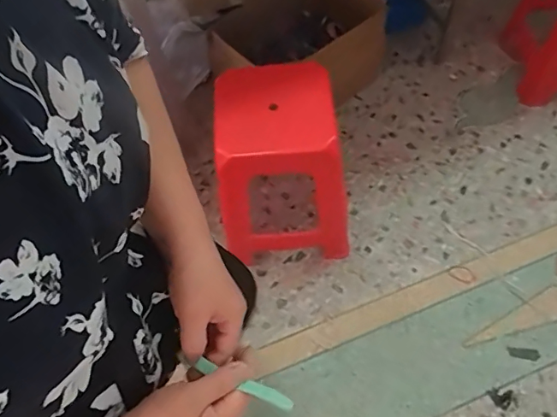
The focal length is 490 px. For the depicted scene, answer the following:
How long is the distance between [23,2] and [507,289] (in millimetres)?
1350

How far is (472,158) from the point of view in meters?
1.559

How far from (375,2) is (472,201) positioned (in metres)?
0.692

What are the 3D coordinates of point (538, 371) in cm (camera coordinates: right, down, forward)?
(64.7, 40.5, 120.7)

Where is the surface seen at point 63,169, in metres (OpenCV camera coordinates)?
(-0.116, -0.021, 0.263)

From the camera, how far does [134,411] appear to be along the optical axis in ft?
1.348

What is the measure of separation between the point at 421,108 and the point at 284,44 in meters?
0.523

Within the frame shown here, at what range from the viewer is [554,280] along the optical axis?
4.398 ft

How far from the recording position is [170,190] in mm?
448

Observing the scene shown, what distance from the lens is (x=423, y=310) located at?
131.2 centimetres

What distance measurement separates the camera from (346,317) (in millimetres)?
1319

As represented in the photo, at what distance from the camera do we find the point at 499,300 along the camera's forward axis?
1.307 metres

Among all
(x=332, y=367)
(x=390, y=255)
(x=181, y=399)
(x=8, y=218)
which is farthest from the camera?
(x=390, y=255)

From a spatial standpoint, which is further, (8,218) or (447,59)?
(447,59)

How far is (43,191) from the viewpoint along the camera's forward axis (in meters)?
0.254

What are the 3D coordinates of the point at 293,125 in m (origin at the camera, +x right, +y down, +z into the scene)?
(0.034, -0.184, 1.071)

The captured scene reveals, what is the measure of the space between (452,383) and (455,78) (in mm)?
1043

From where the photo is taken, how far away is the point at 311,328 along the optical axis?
131.2 centimetres

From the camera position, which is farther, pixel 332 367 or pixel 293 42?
pixel 293 42

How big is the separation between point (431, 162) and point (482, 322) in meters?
0.520

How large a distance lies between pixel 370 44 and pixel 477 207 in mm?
639

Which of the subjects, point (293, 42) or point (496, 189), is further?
point (293, 42)

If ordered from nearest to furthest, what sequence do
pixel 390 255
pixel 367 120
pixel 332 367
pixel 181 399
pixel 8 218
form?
pixel 8 218, pixel 181 399, pixel 332 367, pixel 390 255, pixel 367 120
